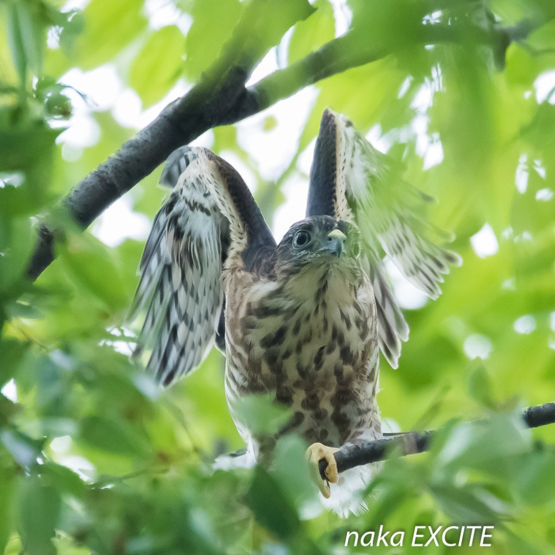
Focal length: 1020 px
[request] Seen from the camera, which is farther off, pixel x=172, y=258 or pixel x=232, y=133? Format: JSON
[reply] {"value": "pixel x=232, y=133"}
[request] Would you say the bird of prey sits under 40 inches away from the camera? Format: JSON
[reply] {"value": true}
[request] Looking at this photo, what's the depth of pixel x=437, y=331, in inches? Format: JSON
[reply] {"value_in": 18.6}
